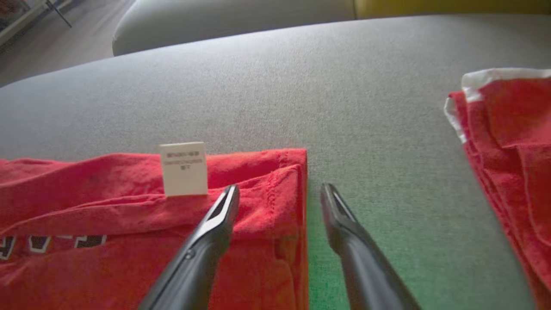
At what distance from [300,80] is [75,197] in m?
0.212

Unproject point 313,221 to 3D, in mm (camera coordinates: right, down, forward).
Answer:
(24, 32, 135)

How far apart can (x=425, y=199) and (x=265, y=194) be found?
3.93 inches

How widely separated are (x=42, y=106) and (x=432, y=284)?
18.27 inches

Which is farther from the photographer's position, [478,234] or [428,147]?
[428,147]

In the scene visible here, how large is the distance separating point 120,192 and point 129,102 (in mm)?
133

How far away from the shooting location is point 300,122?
17.5 cm

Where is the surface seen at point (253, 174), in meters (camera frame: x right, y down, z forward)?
(-0.015, 0.002, 0.144)

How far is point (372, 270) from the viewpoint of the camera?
2.44 inches

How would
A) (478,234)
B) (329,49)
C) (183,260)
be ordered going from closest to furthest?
(183,260)
(478,234)
(329,49)

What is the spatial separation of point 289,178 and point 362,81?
0.127 m

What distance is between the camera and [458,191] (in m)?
0.130

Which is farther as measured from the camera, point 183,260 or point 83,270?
point 83,270

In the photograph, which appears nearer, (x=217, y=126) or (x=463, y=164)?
(x=463, y=164)

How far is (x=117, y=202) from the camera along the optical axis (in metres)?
0.142

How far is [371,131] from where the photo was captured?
16.1 centimetres

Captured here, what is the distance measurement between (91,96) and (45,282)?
0.729 ft

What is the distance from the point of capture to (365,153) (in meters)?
0.152

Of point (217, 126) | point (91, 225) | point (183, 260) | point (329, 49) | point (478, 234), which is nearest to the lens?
point (183, 260)

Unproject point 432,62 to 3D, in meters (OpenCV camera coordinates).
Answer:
(0.148, -0.103, 0.194)

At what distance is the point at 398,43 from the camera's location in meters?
0.221

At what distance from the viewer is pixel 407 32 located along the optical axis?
0.234m

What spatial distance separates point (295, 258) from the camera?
120mm
